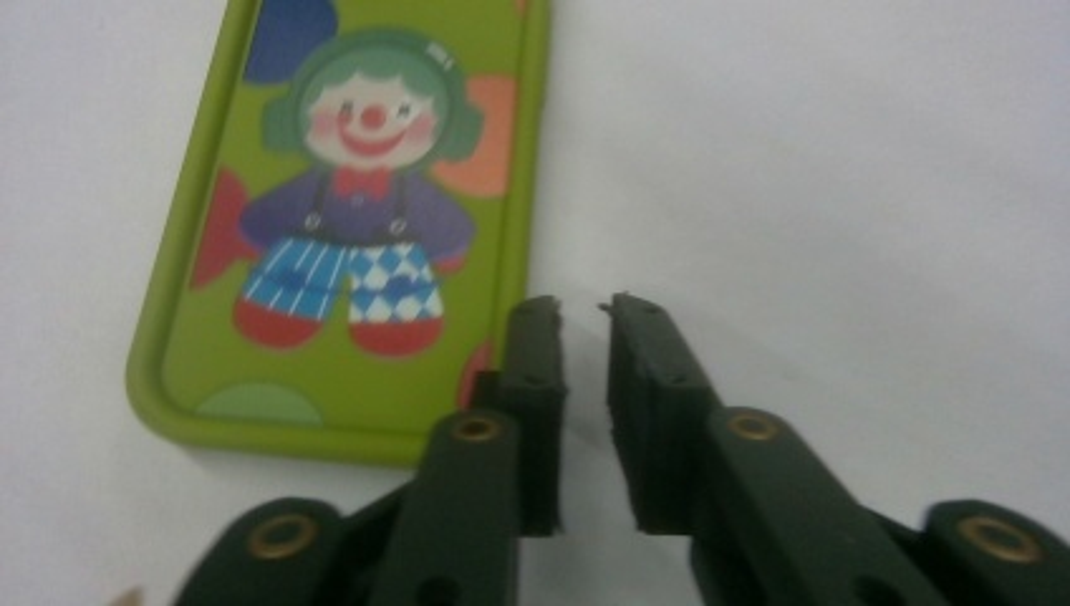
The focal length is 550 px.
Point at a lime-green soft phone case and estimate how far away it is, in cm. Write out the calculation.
Position in the image: (336, 286)
Endpoints: (173, 205), (525, 238)
Apparent span = sqrt((525 - 173)**2 + (238 - 205)**2) = 354 px
Actual span ~ 7.6 cm
Distance from the camera = focal length * actual span / apparent span = 550 * 7.6 / 354 = 11.8 cm
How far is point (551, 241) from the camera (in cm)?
12.4
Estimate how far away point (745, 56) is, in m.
0.137
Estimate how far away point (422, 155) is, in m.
0.120
